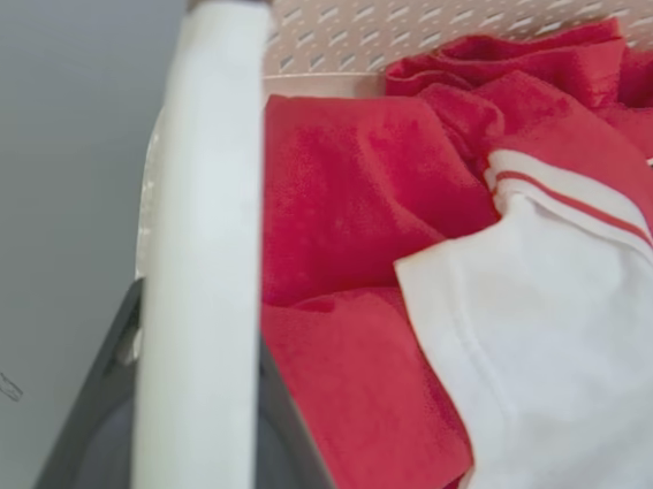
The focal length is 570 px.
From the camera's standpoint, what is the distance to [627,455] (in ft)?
0.612

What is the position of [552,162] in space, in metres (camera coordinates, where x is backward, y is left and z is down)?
(-0.175, -0.059, -0.022)

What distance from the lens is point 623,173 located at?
7.23 inches

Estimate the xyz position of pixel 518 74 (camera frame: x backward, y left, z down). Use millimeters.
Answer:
(-193, -56, -51)

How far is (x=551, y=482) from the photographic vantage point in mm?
180

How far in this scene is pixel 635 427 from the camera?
0.607 feet

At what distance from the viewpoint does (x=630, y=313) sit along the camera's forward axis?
0.581 ft

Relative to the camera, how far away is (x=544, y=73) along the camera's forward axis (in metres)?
0.197

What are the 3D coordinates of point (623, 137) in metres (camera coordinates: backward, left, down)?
(-0.196, -0.085, -0.031)

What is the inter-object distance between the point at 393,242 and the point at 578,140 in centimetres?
6.0

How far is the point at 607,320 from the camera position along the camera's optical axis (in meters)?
0.175

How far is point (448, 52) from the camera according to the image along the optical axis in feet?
0.664

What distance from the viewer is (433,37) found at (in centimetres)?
20.0
